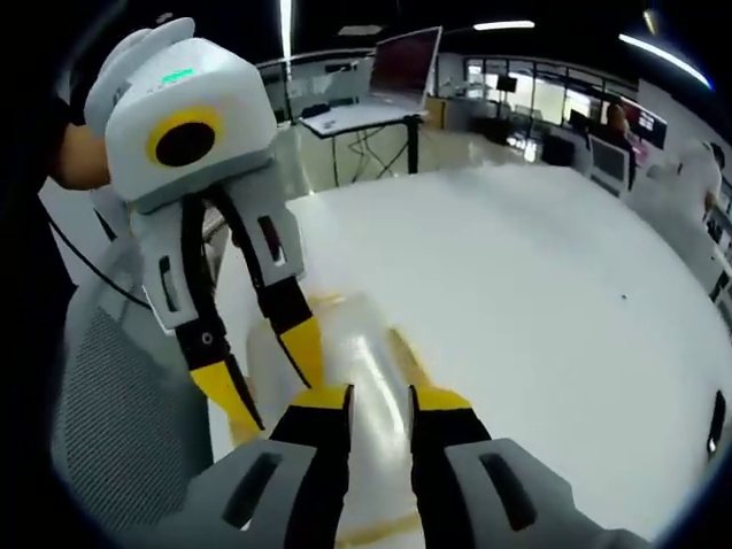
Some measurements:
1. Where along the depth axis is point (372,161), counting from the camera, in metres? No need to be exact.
The camera is separated from point (372,161) by 0.89 metres.
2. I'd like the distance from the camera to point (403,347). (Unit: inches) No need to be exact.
Seen from the camera, point (403,347) lies at a depth of 9 inches.
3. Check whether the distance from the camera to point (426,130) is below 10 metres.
yes
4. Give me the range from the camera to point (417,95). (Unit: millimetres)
Point (417,95) is at a depth of 451 millimetres.
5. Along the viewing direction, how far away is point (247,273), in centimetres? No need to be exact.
The z-distance from the camera to point (247,273) is 34 centimetres.
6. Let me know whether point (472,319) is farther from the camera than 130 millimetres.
yes
